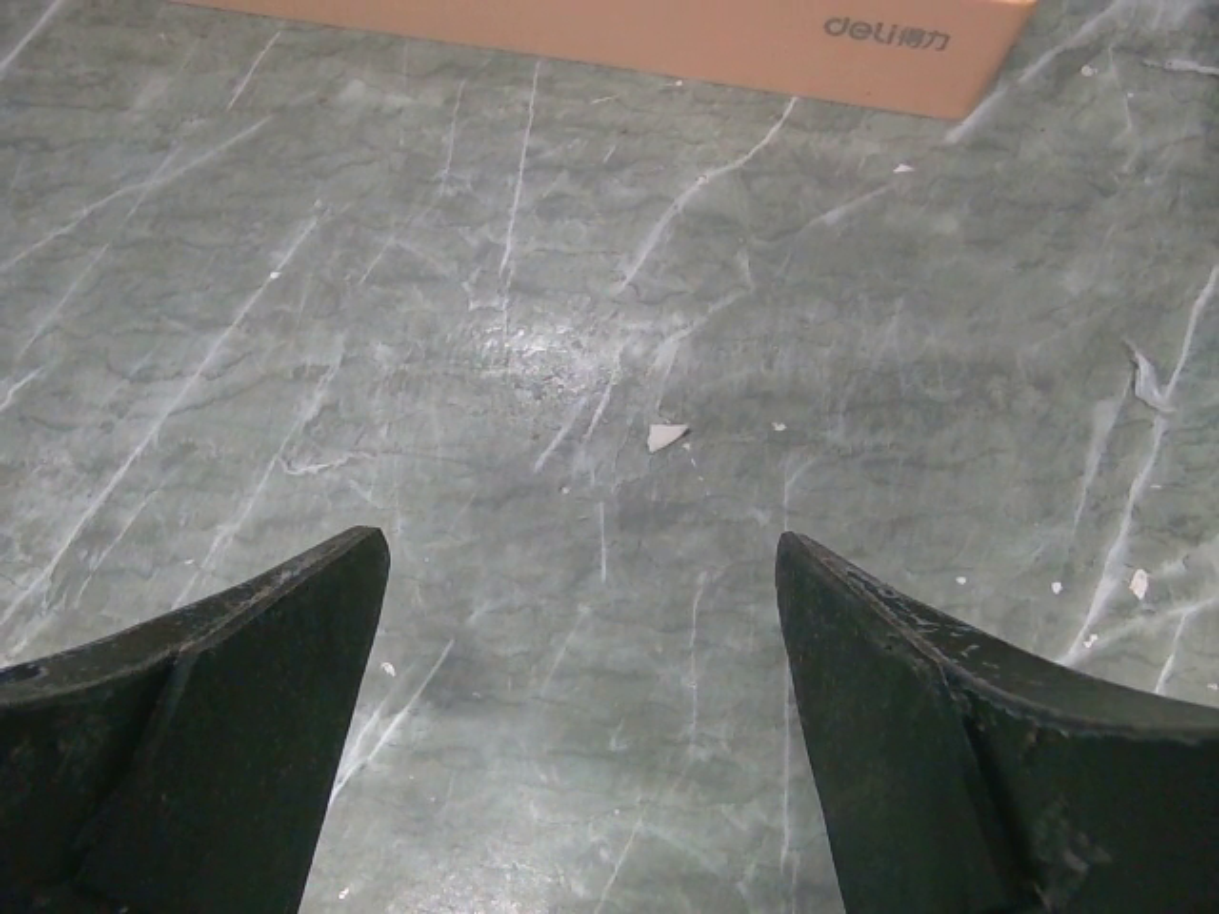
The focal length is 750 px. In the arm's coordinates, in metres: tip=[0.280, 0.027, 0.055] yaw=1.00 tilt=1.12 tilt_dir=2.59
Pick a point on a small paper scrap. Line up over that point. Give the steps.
Small paper scrap: pixel (661, 437)
Spot straight below the gripper: (623, 577)
Offset right in the picture: about 0.011 m
Offset up in the picture: about 0.037 m
Picture right, in the arm's axes = (cos(yaw), sin(yaw)) = (cos(1.00), sin(1.00)) = (0.540, 0.841)
Picture up, in the arm's axes = (-sin(yaw), cos(yaw)) = (-0.841, 0.540)
Move = offset right * picture right + offset up * picture up = 0.011 * (0.540, 0.841) + 0.037 * (-0.841, 0.540) = (-0.025, 0.029) m
New position = tip + move = (0.280, 0.027) + (-0.025, 0.029) = (0.255, 0.056) m
Distance to move = sqrt((-0.025)^2 + 0.029^2) = 0.038 m
Lined up to begin with (within 0.02 m)? 0.038 >= 0.02, so no
